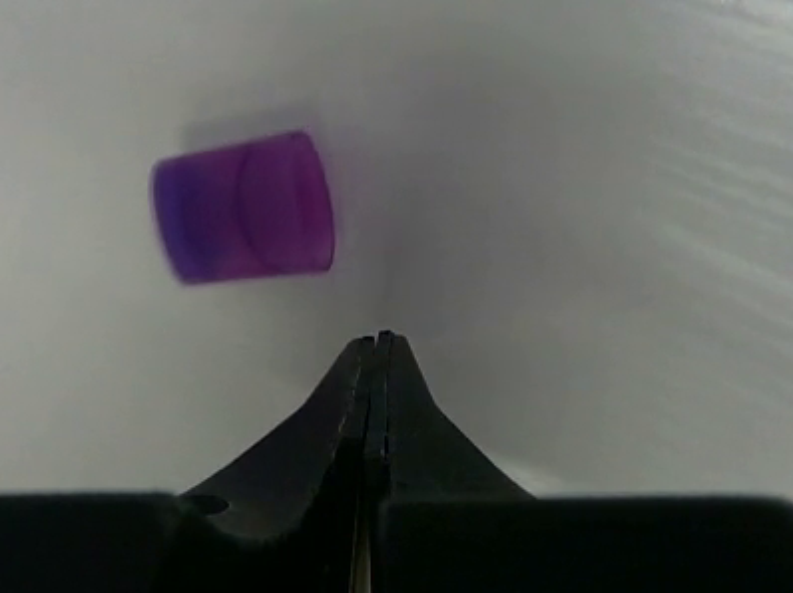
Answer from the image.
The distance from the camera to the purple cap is 6 inches.
